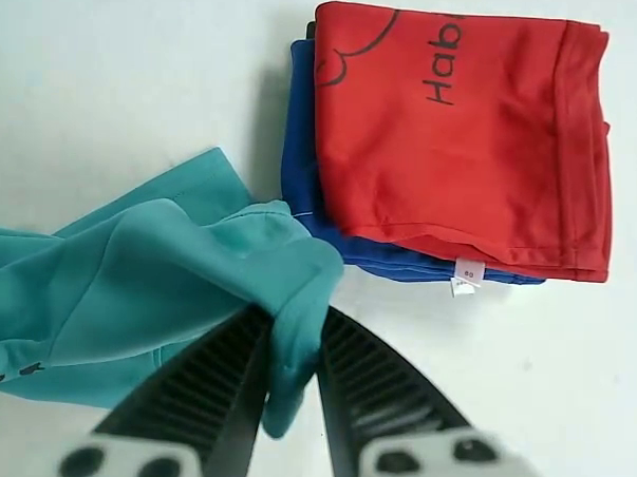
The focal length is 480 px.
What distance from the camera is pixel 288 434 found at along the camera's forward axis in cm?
27.5

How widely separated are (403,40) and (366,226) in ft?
0.37

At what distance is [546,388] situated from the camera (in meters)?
0.31

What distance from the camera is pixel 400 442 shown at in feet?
0.25

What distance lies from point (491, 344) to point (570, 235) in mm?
99

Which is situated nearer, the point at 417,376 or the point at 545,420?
the point at 417,376

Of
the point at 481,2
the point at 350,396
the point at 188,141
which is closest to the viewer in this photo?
the point at 350,396

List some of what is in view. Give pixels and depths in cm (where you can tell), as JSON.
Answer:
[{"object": "red shirt", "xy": [461, 134], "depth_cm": 25.6}, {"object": "teal shirt", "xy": [134, 290]}]

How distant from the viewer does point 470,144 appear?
0.26m

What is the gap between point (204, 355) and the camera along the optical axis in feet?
0.35

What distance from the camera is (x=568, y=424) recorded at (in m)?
0.31

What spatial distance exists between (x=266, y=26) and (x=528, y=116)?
0.17 m

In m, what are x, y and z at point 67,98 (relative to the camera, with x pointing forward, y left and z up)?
(0.281, 0.147, 0.082)

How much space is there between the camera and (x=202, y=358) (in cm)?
10.6

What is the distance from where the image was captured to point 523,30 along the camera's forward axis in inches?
10.43

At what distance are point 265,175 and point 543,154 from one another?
15.9cm

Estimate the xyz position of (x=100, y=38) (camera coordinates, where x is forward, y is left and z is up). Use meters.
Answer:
(0.291, 0.132, 0.121)
